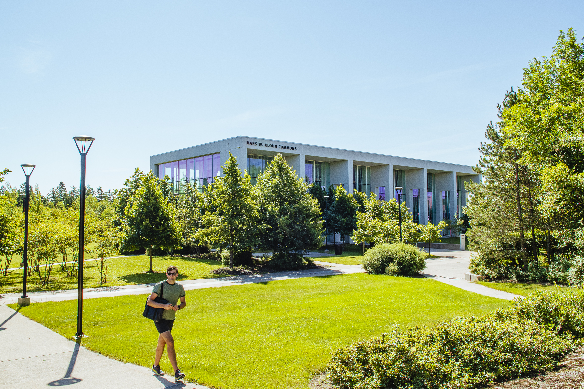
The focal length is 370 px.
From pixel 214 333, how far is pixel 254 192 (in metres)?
16.0

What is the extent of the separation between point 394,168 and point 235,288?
45112mm

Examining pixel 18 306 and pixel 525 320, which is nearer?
pixel 525 320

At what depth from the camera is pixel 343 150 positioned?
46.5 meters

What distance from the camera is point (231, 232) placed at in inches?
845

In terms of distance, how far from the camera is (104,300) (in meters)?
12.7

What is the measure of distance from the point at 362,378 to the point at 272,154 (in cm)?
3846

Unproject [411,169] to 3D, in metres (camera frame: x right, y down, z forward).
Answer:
(18.64, -3.86, 57.98)

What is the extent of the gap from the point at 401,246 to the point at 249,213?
8734 mm

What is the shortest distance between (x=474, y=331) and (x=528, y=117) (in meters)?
12.8

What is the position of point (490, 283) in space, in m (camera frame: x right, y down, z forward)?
(8.63, 3.86, 16.27)

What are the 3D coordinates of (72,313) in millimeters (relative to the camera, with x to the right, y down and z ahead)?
(-6294, 3407, 10521)

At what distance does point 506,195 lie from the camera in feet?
55.6

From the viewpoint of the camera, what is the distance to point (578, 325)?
631 cm

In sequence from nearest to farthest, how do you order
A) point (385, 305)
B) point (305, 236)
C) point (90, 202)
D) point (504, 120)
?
1. point (385, 305)
2. point (504, 120)
3. point (305, 236)
4. point (90, 202)

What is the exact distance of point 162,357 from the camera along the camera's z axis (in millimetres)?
6568

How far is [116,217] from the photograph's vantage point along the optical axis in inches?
1078

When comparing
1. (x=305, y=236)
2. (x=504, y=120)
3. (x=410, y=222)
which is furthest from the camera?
(x=410, y=222)

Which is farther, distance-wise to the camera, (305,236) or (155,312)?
(305,236)

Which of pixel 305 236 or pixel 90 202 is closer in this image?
pixel 305 236

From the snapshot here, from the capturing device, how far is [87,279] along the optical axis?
18579 millimetres

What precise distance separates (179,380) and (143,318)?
17.1 ft

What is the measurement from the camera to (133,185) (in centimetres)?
3382
